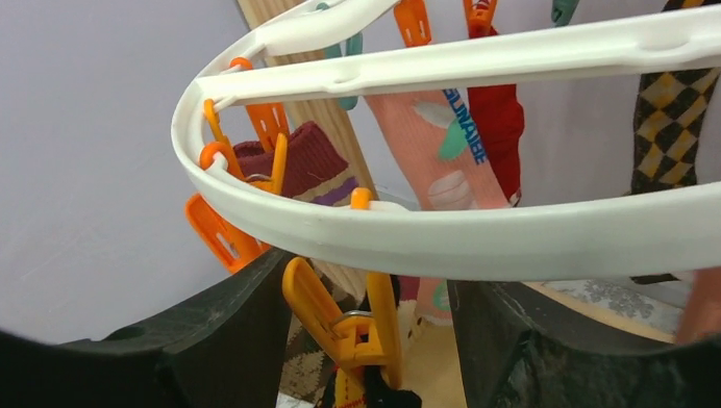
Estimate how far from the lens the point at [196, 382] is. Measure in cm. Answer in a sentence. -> In camera coordinates, the point at [196, 382] has a depth of 7.0 centimeters.
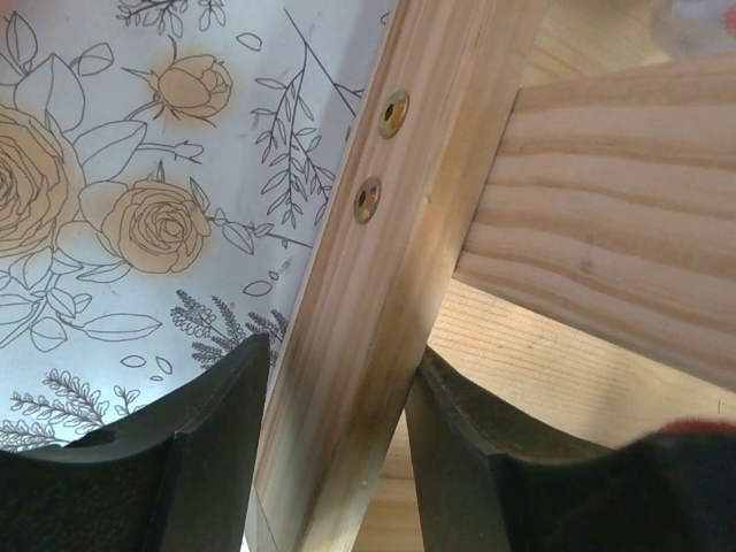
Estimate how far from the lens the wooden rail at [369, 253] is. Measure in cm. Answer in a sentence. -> In camera coordinates, the wooden rail at [369, 253] has a depth of 12.0 centimeters.
